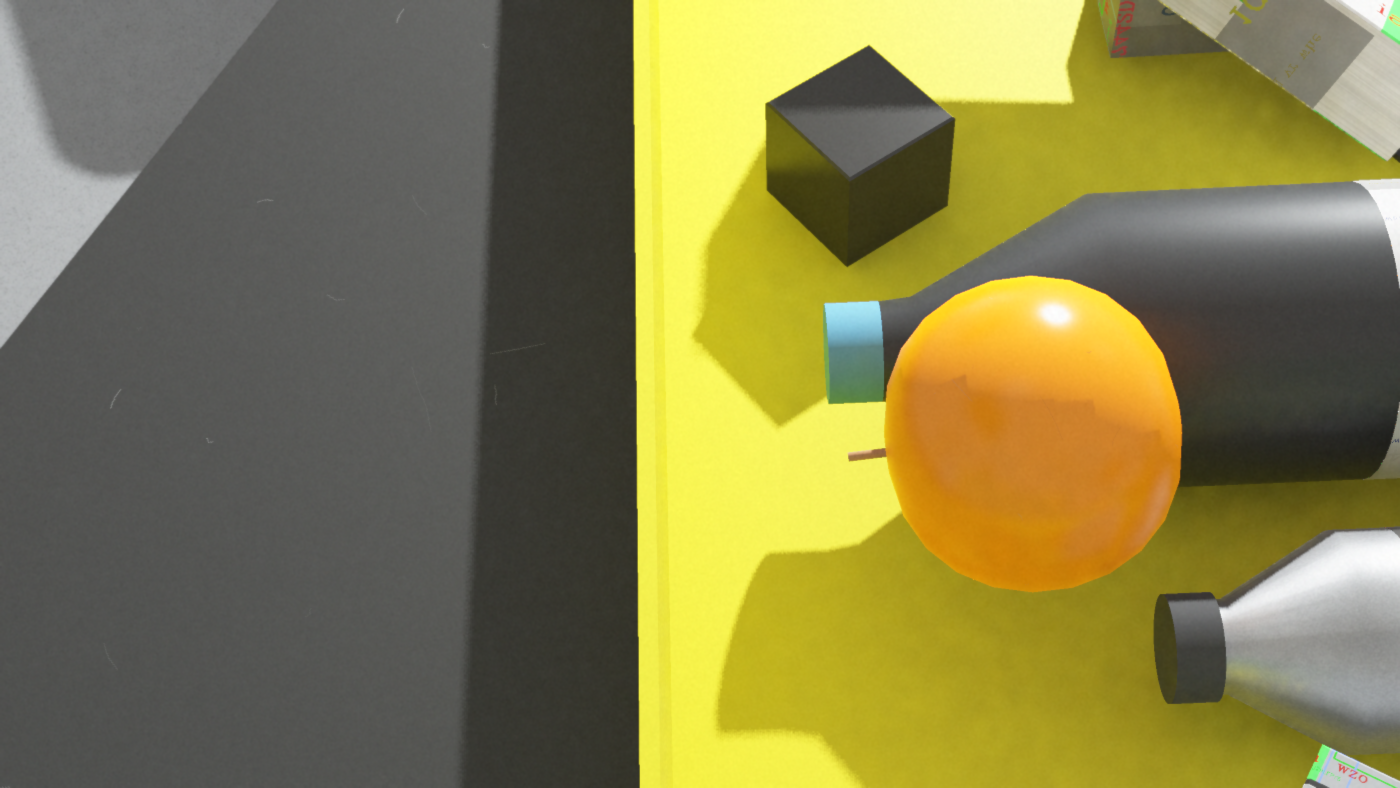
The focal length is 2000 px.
more distant of the cube @ (858,154) / the bottle @ (1222,313) ... cube
3D dist the spot at pixel (986,369) to the bottle @ (1222,313) (centimeters) ... 9.6
the spot at pixel (1049,614) observed depth (centimeters) ... 59.1
foreground pick, the spot at pixel (986,369) vs the spot at pixel (637,103) ... spot at pixel (986,369)
the spot at pixel (1,191) distance from lens (centimeters) ... 154.6
range to the spot at pixel (860,178) (centimeters) ... 64.0
